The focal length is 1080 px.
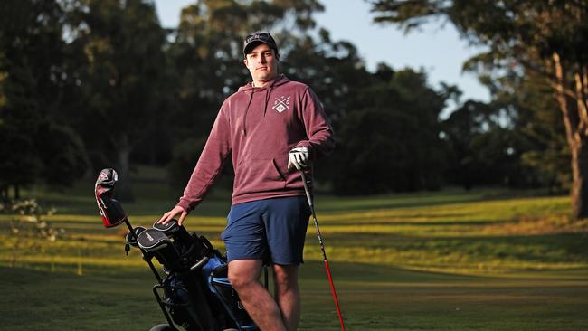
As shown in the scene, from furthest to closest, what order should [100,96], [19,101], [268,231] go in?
[100,96], [19,101], [268,231]

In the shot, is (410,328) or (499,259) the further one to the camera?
(499,259)

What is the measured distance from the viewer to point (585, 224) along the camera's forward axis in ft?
113

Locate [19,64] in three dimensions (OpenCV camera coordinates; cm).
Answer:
(-1603, -589, 6309)

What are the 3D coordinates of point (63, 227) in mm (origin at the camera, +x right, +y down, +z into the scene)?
(-7895, 2125, 37062)

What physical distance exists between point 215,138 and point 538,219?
107ft

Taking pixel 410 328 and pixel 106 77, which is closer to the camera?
pixel 410 328

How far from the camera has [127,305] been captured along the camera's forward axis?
12.4m

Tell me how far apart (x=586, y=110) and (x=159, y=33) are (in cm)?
4107

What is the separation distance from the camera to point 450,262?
27547 millimetres

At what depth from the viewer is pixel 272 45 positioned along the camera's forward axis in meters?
6.36

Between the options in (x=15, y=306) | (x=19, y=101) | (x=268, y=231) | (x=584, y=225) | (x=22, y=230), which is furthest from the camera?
(x=19, y=101)

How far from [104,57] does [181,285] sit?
62.7 metres

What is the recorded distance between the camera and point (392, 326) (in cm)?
1030

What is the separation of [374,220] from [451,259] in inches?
633

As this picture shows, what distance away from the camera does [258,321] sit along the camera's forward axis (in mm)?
6184

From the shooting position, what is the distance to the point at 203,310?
6.31 m

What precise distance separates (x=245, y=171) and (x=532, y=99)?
53203mm

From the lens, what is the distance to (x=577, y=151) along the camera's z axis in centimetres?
3559

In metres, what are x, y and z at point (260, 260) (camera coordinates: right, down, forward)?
(-0.19, 0.54, 6.14)

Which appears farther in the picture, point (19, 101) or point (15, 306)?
point (19, 101)

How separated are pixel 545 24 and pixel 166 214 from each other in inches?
1081

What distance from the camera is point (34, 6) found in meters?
65.0
